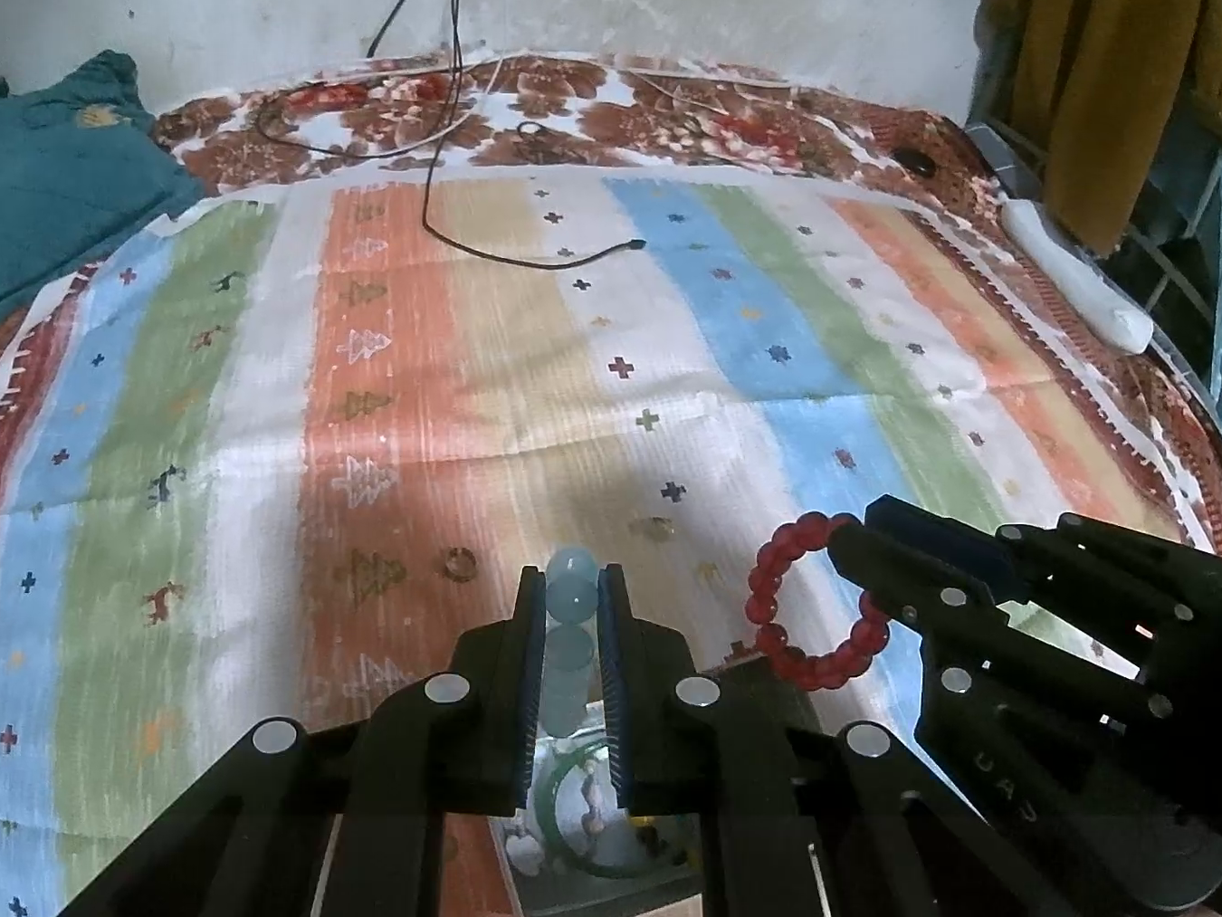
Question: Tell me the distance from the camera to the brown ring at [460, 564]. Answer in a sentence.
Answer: The brown ring at [460, 564] lies at roughly 0.302 m from the camera.

